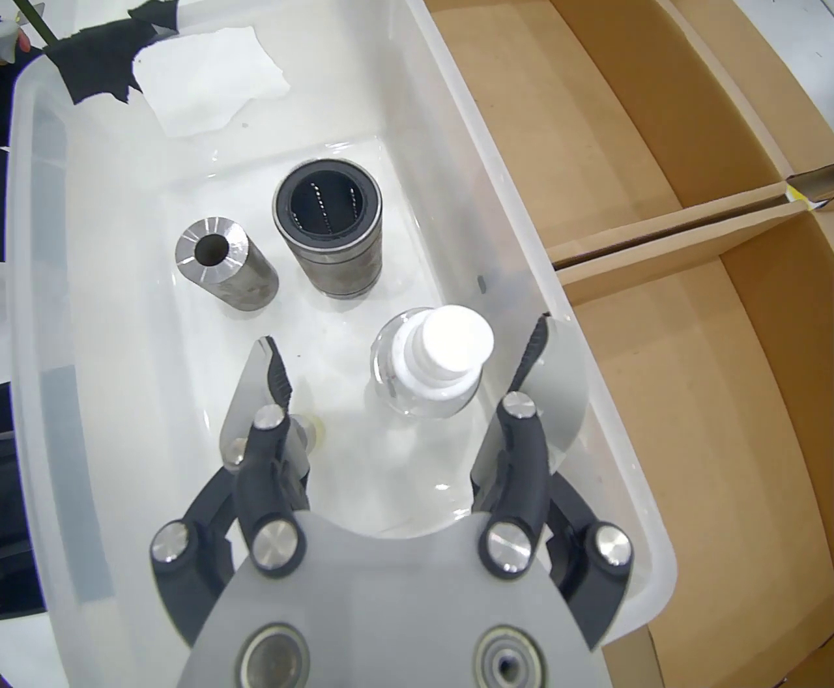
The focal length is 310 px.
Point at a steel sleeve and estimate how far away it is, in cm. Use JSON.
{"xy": [226, 265], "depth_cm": 15.7}
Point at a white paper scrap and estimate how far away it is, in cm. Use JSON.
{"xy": [207, 79], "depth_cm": 16.1}
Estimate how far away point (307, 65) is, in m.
0.173
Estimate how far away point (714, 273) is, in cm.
22.3
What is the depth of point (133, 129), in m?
0.169
